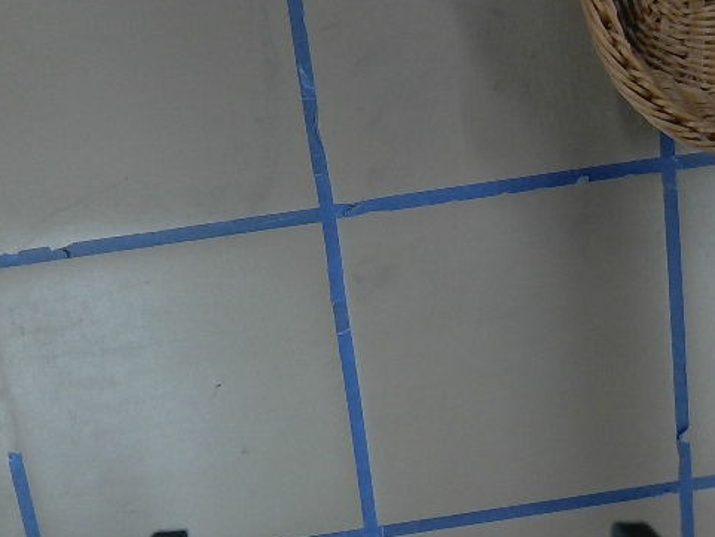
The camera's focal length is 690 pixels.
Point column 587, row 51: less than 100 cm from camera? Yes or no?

Yes

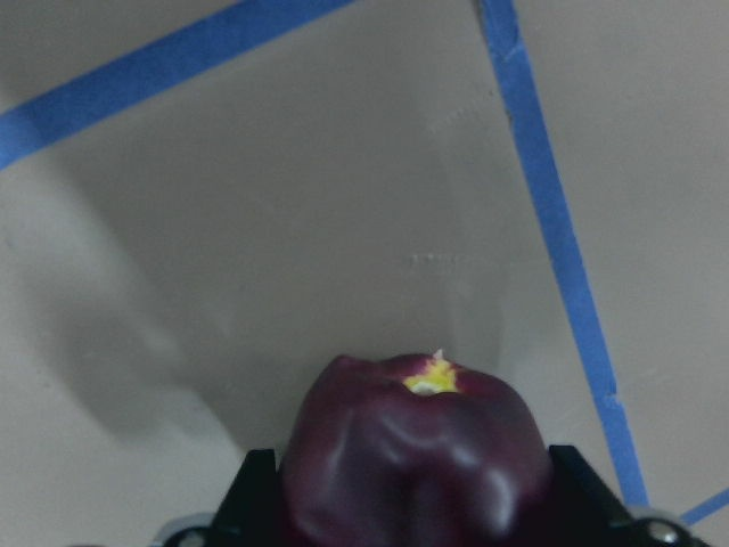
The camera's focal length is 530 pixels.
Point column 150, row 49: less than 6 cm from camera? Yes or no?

No

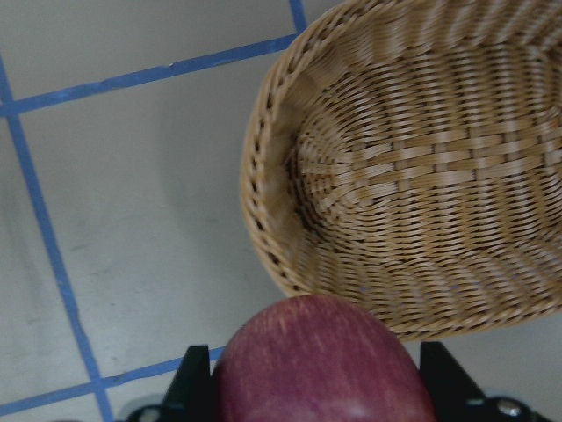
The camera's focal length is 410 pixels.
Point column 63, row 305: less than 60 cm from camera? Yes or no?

Yes

